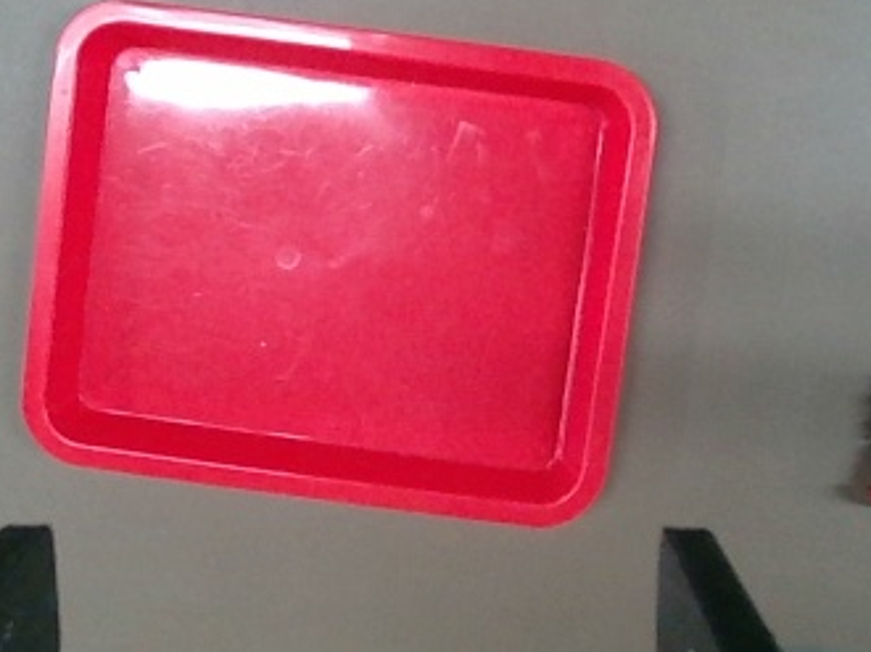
For a 63cm opening, is the red tray at (336, 270) narrow enough?
A: No
B: Yes
Answer: B
